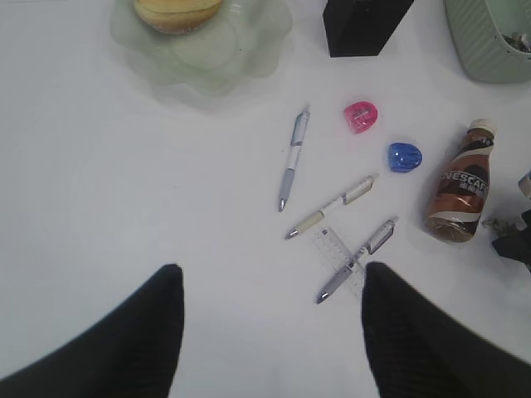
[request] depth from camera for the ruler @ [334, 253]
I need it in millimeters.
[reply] Approx. 490 mm
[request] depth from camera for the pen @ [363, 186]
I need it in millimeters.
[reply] Approx. 511 mm
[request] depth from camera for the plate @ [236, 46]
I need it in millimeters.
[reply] Approx. 548 mm
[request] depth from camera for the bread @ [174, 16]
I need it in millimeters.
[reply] Approx. 493 mm
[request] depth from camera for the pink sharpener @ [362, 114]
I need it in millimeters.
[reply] Approx. 531 mm
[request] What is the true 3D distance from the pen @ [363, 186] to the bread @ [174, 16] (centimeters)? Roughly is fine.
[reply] Approx. 31 cm
